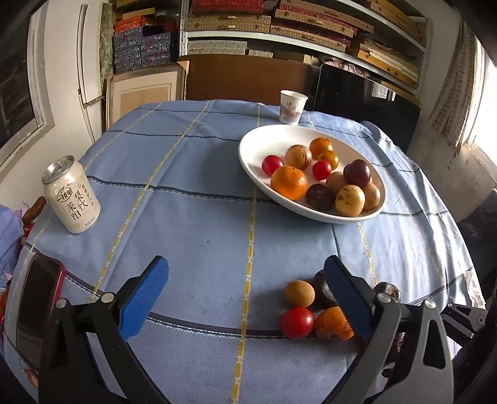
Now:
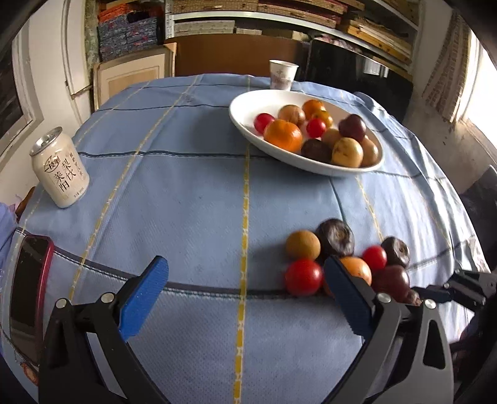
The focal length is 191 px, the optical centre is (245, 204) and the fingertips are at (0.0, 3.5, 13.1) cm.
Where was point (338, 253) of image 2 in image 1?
[331, 302]
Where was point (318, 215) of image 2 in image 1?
[317, 263]
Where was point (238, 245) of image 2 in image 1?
[240, 290]
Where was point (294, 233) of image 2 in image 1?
[292, 282]
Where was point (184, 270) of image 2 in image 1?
[190, 310]
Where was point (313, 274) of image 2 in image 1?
[306, 320]
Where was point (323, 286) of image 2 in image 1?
[314, 331]
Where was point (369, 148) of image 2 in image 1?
[371, 193]
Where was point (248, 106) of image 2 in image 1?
[256, 144]
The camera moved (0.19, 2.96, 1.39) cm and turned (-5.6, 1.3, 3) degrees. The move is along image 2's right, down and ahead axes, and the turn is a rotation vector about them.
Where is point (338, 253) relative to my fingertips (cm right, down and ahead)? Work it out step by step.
In image 1: (331, 302)
Lens distortion: too large to triangulate
Depth by eye ≈ 14.3 cm
Right of the camera ≈ 7.8 cm
Down from the camera ≈ 4.1 cm
From the fingertips = (right, down, depth) - fingertips = (7.8, 4.1, 14.3) - (0.0, 3.5, 13.1) = (7.8, 0.6, 1.2) cm
Between the fingers? no
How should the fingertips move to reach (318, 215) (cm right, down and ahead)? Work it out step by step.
In image 1: (317, 263)
Lens distortion: too large to triangulate
Depth by eye ≈ 19.0 cm
Right of the camera ≈ 7.7 cm
Down from the camera ≈ 1.1 cm
From the fingertips = (right, down, depth) - fingertips = (7.7, 1.1, 19.0) - (0.0, 3.5, 13.1) = (7.7, -2.4, 5.9) cm
Between the fingers? no
